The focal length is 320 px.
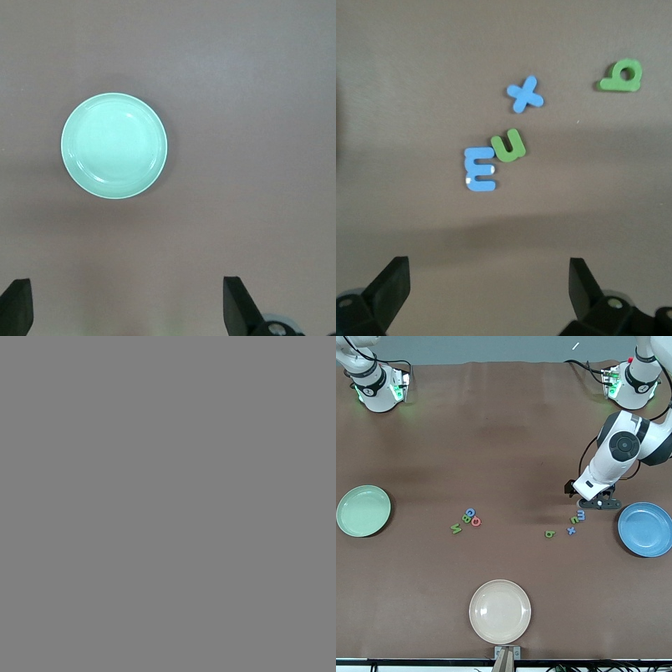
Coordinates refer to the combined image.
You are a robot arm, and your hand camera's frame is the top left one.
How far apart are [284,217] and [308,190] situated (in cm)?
7.0

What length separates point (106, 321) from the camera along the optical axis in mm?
688

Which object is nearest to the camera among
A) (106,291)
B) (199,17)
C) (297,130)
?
(199,17)

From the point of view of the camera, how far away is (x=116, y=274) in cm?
66.9

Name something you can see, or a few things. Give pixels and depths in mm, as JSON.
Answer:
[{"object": "mint plate", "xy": [114, 145], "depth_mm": 618}]

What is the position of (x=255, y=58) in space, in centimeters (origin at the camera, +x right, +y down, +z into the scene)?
(15.8, -19.9, 59.7)

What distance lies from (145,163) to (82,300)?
0.327 m

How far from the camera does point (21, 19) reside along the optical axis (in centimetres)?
57.3

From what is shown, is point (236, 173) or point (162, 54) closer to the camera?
point (162, 54)

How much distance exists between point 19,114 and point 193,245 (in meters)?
0.428

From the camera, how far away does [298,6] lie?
22.91 inches

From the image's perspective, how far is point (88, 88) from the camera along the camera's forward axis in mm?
599

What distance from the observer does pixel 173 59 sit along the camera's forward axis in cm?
59.4

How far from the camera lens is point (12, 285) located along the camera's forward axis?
0.137 m

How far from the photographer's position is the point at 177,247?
0.661 meters

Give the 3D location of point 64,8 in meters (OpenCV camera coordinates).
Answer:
(-0.188, -0.290, 0.572)

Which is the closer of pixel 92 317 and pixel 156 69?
pixel 156 69

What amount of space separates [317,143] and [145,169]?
1.085 feet
